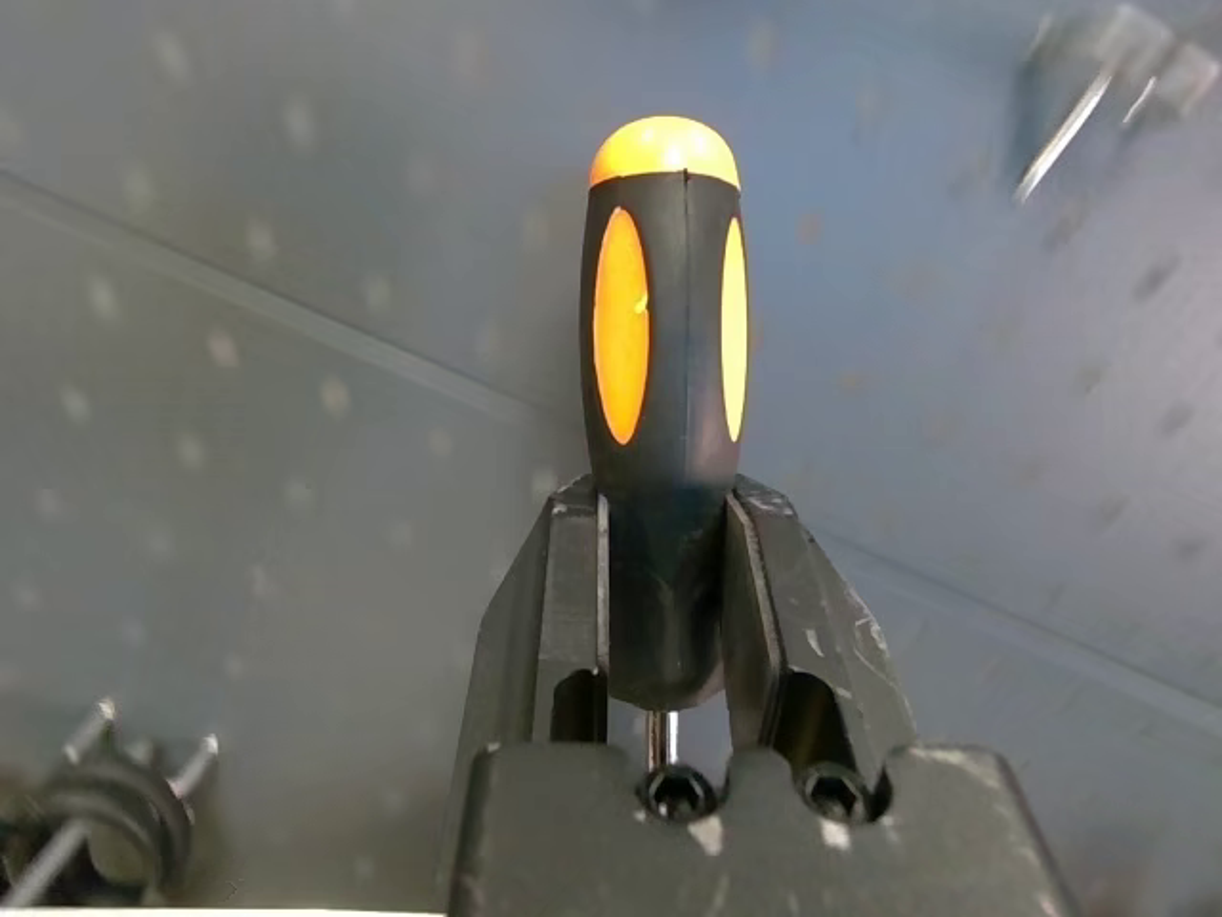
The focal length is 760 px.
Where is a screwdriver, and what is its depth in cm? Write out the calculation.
Pixel: (661, 413)
Edges: (664, 117), (664, 709)
Size in the image = 709 - 117 = 592 px
Real size ~ 9.0 cm
Depth = focal length * real size / size in the image = 760 * 9.0 / 592 = 11.6 cm
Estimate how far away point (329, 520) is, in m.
0.173
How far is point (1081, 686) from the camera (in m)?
0.200
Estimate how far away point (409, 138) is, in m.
0.148
